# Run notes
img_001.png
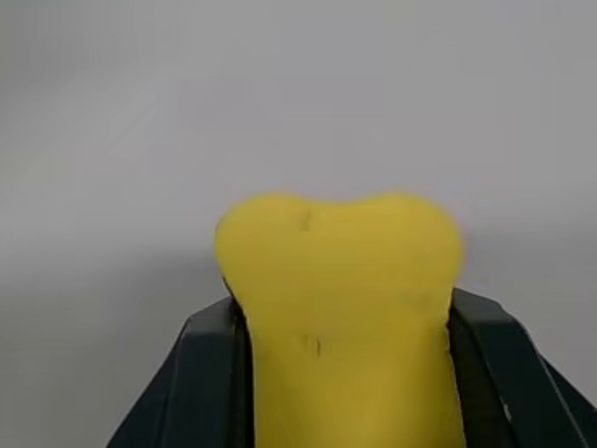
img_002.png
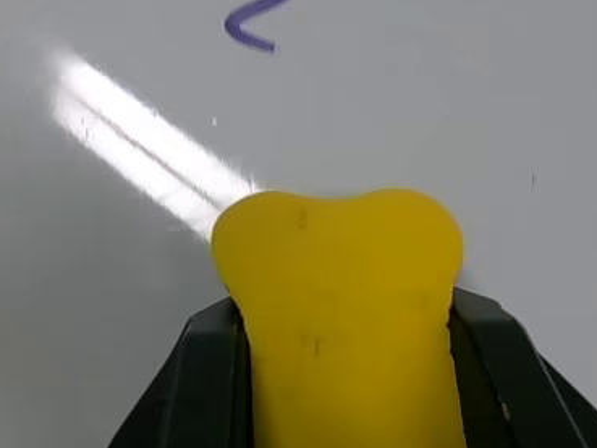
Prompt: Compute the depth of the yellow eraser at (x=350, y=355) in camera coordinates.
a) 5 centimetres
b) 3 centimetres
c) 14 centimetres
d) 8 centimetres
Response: d

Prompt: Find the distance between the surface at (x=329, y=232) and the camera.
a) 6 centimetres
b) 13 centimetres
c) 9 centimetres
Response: c

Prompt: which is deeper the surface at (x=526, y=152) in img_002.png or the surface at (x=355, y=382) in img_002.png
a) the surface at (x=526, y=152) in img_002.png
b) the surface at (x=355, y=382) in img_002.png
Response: a

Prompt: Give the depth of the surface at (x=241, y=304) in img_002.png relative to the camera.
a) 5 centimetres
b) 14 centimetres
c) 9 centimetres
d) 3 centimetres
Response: c

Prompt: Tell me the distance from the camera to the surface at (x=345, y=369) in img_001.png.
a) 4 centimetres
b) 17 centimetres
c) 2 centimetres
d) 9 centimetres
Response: d

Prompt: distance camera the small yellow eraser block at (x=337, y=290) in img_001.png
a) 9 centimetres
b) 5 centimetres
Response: a

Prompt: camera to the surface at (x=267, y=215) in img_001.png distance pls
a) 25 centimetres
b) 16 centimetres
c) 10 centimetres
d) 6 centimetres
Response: c

